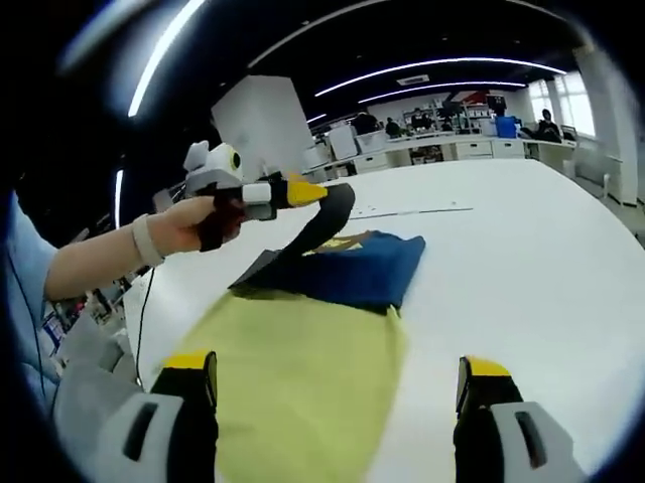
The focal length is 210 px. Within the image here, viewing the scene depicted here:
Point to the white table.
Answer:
(524, 231)

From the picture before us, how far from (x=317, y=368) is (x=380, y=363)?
0.06 m

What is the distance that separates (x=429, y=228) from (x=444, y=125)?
5896 millimetres

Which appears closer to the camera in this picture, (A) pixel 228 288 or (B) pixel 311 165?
(A) pixel 228 288

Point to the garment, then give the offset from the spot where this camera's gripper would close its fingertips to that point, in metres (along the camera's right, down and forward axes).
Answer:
(353, 267), offset (0.019, -0.039, 0.190)

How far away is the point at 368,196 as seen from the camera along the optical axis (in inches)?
24.64

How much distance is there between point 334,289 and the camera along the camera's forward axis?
29.2 cm

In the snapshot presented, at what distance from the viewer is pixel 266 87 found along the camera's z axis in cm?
236.4

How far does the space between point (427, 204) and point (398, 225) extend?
11.0 cm

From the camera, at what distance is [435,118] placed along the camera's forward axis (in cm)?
428.9

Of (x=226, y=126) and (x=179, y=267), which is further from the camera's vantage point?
(x=226, y=126)

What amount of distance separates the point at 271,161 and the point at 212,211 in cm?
275.9

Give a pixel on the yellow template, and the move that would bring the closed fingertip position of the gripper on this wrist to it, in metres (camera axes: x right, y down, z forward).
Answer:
(302, 382), offset (-0.040, 0.064, 0.047)

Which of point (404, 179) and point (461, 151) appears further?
point (461, 151)

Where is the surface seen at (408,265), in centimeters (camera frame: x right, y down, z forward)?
(10.1, 1.2, 27.3)

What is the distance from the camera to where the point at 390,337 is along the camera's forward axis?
195 millimetres

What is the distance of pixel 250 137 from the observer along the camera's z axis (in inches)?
99.54

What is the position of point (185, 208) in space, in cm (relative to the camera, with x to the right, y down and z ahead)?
(-16.7, -5.4, 19.6)

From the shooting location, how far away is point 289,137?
2.74 m

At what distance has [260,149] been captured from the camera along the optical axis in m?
2.55
